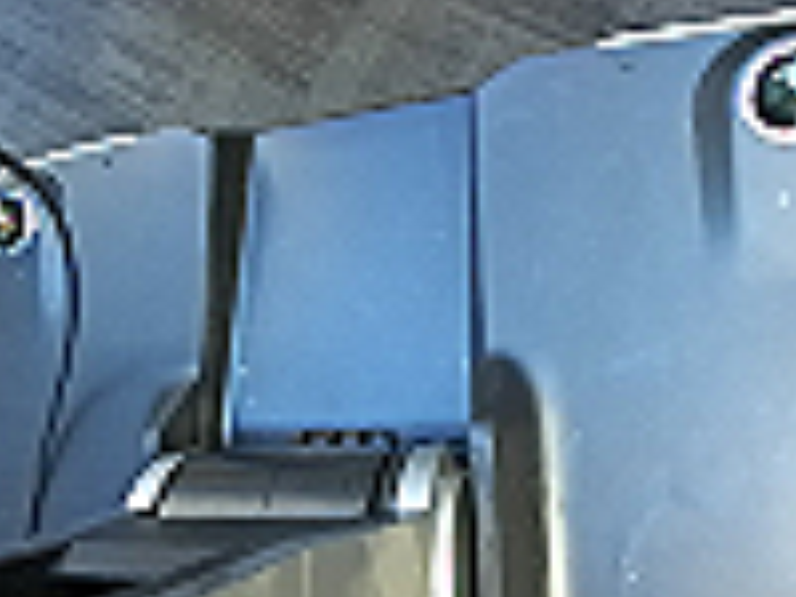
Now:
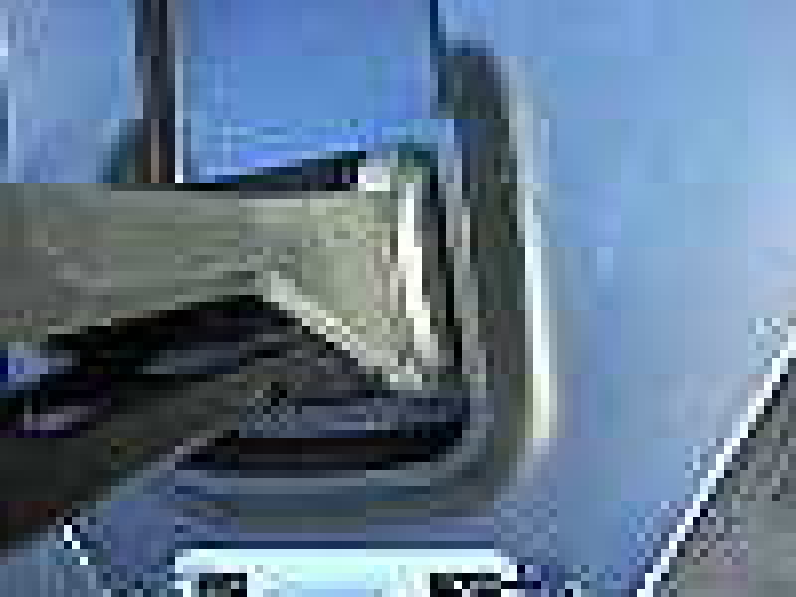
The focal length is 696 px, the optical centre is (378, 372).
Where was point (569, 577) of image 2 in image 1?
out of view
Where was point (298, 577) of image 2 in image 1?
out of view
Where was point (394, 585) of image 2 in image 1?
out of view
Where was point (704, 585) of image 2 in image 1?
out of view
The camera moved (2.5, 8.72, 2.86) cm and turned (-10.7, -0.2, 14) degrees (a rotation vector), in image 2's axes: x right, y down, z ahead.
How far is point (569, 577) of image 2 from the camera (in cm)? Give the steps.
Same point in image 1: out of view, so can't triangulate
Depth by eye ≈ 39.0 cm
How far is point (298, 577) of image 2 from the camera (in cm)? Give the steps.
Same point in image 1: out of view, so can't triangulate
Depth by eye ≈ 43.1 cm
